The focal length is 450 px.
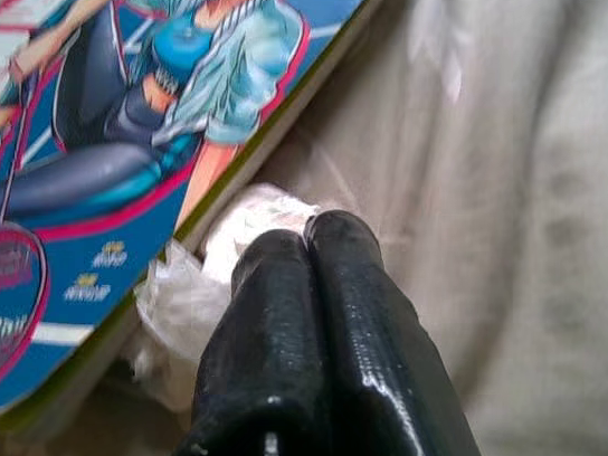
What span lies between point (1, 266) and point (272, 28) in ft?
0.364

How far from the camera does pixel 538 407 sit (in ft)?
0.341

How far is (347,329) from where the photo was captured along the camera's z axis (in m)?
0.063

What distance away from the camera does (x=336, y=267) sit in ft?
0.279

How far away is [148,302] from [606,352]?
109 mm

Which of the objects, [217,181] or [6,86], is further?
[6,86]

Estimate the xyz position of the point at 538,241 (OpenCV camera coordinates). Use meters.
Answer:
(0.064, 0.004, 0.122)

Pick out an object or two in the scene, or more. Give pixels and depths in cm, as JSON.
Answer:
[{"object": "crumpled white scrap", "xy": [192, 290], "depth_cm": 10.8}]

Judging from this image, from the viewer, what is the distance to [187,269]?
0.109 metres

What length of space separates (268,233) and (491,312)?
2.40 inches

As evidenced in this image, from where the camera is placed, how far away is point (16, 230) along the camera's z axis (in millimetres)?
129

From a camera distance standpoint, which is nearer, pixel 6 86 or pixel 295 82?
pixel 295 82

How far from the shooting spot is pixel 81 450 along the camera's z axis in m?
0.120

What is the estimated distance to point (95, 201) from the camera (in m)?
0.128

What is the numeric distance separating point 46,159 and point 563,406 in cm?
16.0

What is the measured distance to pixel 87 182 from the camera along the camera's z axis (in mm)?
132

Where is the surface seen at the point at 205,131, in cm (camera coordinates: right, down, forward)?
(-2.9, -2.9, 13.2)

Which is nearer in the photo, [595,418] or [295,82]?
[595,418]
